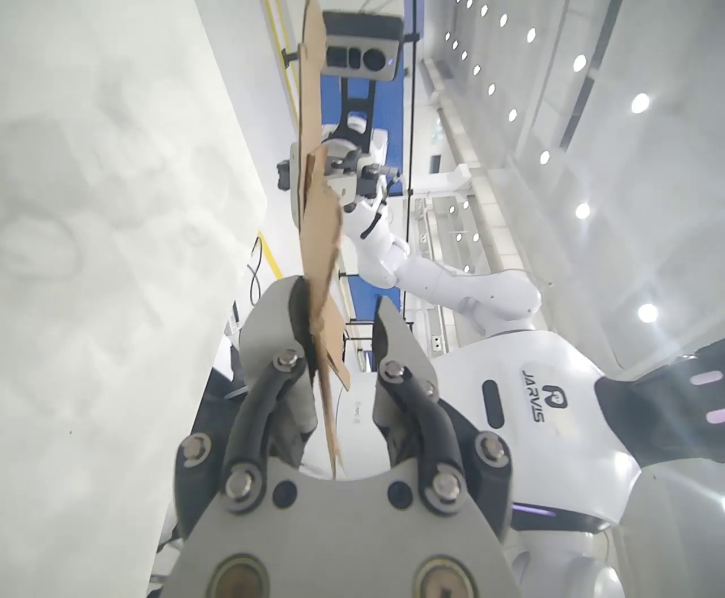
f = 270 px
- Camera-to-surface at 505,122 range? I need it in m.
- About 4.99 meters
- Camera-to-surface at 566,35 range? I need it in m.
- About 3.43 meters
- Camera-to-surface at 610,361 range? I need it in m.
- About 3.64 meters
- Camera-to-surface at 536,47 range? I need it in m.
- About 3.94 meters
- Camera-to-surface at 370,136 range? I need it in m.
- About 0.28 meters
